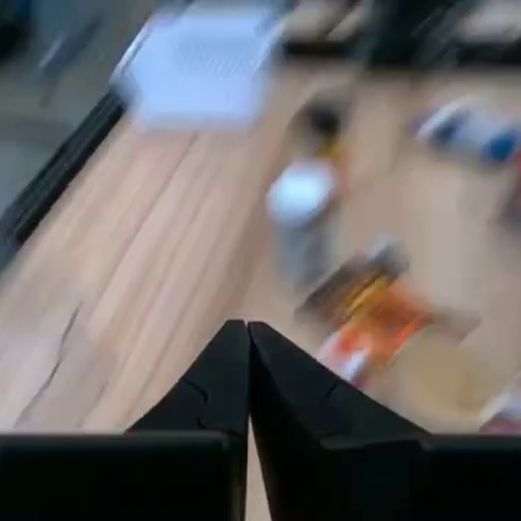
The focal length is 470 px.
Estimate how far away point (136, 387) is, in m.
0.412
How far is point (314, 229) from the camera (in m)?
0.384
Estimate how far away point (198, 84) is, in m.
0.577
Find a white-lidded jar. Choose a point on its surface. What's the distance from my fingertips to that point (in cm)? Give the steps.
Where the fingertips would meet: at (248, 346), depth ~ 11.0 cm
White-lidded jar: at (303, 187), depth ~ 38.0 cm
Ahead = object depth - fingertip depth = 38.0 - 11.0 = 27.0 cm
Right of the fingertips ~ 6.9 cm
Down from the fingertips ~ -8.2 cm
Total distance = sqrt(ahead**2 + right**2 + down**2) = sqrt(27.0**2 + 6.9**2 + (-8.2)**2) = 29.0 cm
